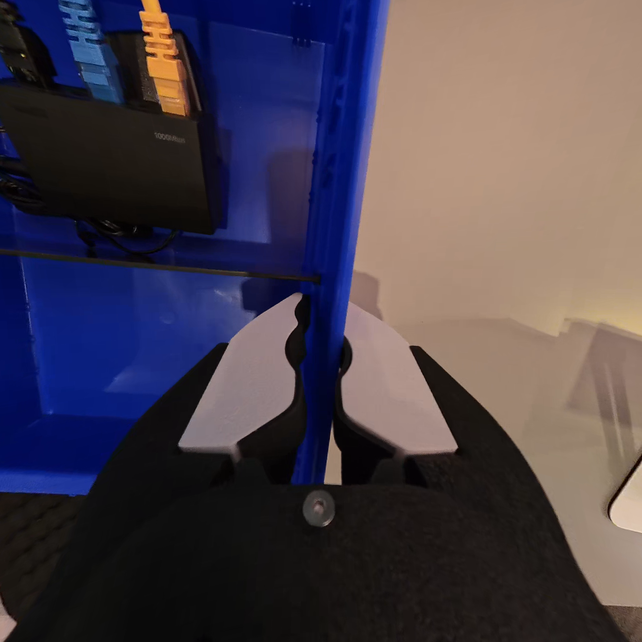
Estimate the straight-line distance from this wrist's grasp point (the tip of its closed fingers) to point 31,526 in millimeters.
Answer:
283

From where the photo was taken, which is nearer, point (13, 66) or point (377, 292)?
point (13, 66)

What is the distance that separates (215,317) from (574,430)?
35.7 centimetres

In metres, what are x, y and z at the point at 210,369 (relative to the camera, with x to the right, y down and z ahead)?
(-0.034, 0.015, 0.083)

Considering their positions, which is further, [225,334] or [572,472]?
[572,472]

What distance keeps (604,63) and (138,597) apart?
0.319 m

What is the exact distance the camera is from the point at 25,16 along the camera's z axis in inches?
5.74

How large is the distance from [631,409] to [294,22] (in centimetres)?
43.0

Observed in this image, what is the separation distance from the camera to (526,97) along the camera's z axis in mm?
173

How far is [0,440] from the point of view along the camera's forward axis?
0.575 ft

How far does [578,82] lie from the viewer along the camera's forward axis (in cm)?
17.3

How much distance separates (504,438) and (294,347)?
66 mm

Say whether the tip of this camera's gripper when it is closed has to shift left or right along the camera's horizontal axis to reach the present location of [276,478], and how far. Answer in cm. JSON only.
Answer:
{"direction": "left", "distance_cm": 2.3}

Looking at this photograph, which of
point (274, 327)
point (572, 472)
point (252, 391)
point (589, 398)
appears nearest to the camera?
point (252, 391)

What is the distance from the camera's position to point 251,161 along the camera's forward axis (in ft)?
0.560

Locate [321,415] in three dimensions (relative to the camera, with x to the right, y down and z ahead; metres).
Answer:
(0.000, 0.038, 0.110)

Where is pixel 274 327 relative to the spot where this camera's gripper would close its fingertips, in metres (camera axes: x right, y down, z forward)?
(-0.017, 0.013, -0.041)

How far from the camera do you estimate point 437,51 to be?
0.539 ft

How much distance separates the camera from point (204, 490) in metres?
0.054

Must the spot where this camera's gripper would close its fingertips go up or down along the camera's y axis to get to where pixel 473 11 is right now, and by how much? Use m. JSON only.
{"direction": "up", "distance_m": 0.174}

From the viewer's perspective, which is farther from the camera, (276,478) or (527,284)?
(527,284)

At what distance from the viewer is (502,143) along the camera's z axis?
179 millimetres

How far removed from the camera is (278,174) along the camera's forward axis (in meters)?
0.173

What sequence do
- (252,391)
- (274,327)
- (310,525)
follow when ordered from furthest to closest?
1. (274,327)
2. (252,391)
3. (310,525)

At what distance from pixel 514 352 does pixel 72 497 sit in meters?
0.358

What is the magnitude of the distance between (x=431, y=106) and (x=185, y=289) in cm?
20.0

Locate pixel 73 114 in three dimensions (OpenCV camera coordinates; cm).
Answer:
(-10.4, -8.7, 11.3)
